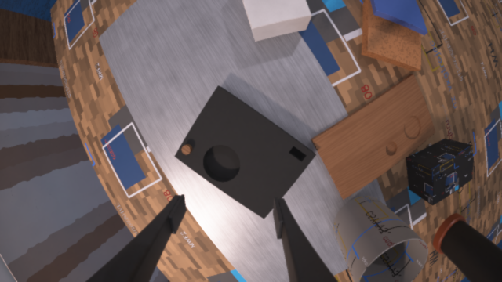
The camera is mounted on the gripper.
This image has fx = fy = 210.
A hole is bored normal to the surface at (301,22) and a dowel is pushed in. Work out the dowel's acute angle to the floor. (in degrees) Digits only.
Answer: 0
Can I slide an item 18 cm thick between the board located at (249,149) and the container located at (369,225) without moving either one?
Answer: no
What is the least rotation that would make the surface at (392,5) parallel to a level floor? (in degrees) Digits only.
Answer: 19
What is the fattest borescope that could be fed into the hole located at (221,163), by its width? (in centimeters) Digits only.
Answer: 5
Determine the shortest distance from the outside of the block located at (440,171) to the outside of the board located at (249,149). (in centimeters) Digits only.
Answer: 15
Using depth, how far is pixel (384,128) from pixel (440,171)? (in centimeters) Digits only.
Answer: 10
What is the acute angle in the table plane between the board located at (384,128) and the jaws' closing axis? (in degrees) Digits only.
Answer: 33
